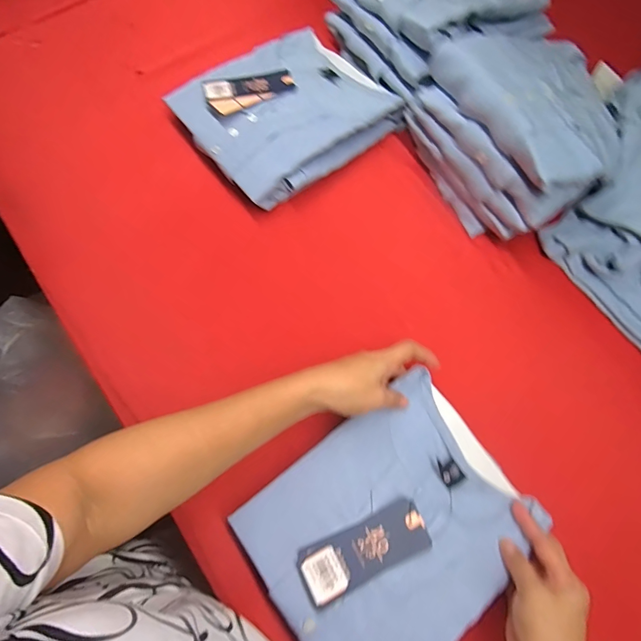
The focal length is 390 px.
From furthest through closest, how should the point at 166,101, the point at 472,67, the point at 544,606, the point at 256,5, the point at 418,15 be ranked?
the point at 256,5, the point at 166,101, the point at 418,15, the point at 472,67, the point at 544,606

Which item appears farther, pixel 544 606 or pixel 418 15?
pixel 418 15

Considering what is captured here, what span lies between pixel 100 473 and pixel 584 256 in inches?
22.54

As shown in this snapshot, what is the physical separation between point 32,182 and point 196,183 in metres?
0.215

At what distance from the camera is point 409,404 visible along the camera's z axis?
1.366 feet

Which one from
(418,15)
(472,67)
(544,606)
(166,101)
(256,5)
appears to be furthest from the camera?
(256,5)

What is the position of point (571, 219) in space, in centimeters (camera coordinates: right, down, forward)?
(32.8, -13.2, 50.9)

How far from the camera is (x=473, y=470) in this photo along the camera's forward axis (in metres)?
0.404

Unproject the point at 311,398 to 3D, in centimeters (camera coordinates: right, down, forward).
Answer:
(-0.8, 7.1, 35.3)

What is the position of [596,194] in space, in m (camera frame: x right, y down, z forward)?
(0.353, -0.161, 0.498)

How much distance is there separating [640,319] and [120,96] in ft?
2.510

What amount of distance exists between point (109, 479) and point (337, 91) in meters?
0.539

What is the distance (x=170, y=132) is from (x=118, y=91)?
10.9cm

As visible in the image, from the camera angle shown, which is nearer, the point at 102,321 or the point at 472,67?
the point at 472,67

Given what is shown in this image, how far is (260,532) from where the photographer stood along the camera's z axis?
371 mm

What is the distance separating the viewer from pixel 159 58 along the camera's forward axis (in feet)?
1.981

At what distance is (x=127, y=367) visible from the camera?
24.43 inches

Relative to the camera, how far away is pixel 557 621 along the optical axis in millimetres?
317

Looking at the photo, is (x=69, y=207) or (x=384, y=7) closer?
(x=384, y=7)

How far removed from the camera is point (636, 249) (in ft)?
1.551

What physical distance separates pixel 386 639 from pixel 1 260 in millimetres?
1609

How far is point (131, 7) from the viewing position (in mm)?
638

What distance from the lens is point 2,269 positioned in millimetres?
1357
